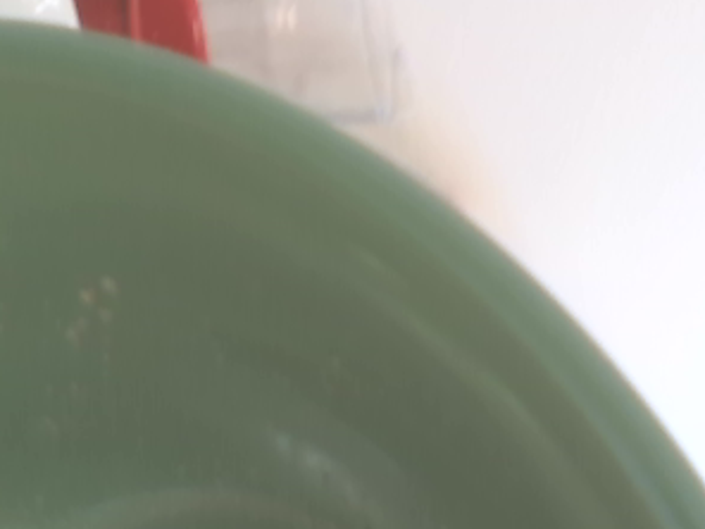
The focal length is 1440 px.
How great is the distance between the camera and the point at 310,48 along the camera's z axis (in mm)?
646

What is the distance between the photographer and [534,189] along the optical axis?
0.727 meters

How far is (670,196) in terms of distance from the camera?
726 millimetres

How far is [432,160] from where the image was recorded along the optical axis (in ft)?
2.375

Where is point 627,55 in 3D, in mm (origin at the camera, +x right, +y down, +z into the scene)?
(133, -101, 697)

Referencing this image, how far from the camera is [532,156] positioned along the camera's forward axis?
0.720m

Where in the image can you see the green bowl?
[165,456]

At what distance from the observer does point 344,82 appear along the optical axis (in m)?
0.651

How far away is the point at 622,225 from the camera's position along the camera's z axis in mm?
734

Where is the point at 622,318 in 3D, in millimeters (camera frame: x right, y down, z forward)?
(140, 27, 755)

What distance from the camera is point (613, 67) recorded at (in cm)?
70.0

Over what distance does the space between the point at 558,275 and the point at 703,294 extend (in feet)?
0.244
